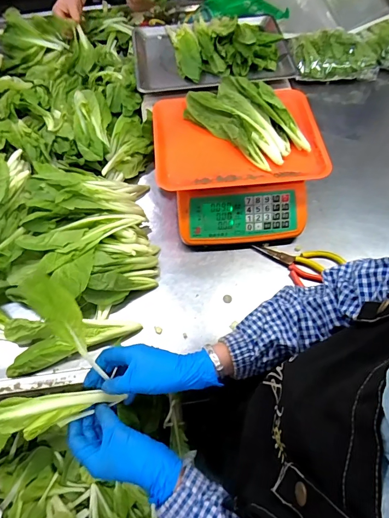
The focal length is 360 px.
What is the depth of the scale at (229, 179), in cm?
69.7
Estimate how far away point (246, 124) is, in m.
0.632
